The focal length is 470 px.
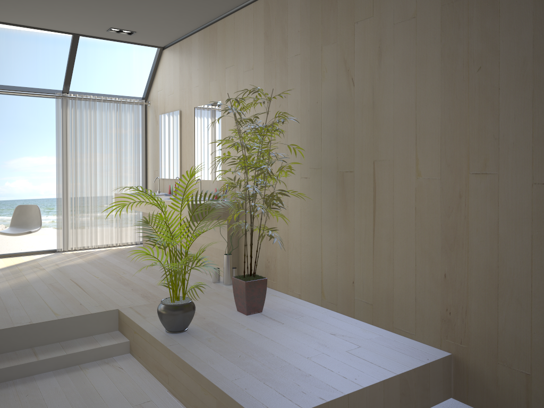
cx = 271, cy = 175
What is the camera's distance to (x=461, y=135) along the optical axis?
2756 millimetres

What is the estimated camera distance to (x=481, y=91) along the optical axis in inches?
105

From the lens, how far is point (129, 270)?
5.13 meters

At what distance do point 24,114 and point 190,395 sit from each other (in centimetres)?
1482

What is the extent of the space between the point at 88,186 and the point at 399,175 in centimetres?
467

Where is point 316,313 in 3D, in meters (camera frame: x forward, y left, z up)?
(3.62, -0.34, -1.06)

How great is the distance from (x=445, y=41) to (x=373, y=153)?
34.7 inches

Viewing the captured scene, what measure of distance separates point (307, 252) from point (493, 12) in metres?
2.23

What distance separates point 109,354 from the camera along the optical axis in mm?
3423

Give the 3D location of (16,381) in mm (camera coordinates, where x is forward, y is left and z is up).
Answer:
(3044, 1656, -1333)

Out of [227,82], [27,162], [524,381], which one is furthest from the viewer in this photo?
[27,162]

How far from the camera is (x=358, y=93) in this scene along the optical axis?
3.43 metres

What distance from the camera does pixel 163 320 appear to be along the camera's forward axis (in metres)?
3.13

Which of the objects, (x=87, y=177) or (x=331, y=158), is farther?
(x=87, y=177)

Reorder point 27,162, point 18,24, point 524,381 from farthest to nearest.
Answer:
point 27,162, point 18,24, point 524,381

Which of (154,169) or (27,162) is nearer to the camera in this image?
(154,169)

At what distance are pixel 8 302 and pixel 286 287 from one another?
2.34 m

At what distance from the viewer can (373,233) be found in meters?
3.33

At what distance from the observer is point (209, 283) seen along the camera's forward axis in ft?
14.9

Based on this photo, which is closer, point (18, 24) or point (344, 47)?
point (344, 47)

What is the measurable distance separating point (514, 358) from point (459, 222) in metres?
0.77

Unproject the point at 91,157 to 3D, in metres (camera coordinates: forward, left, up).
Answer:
(6.35, 2.44, 0.25)

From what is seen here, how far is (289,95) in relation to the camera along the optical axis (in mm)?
4106
